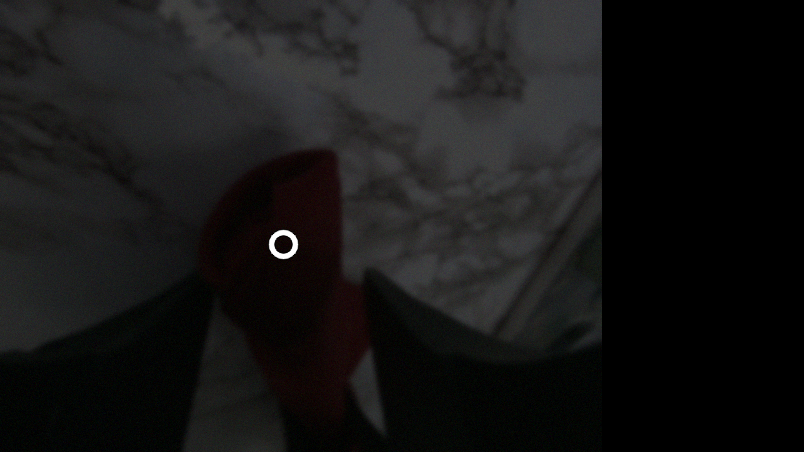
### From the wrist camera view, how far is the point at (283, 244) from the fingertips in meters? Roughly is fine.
0.04 m

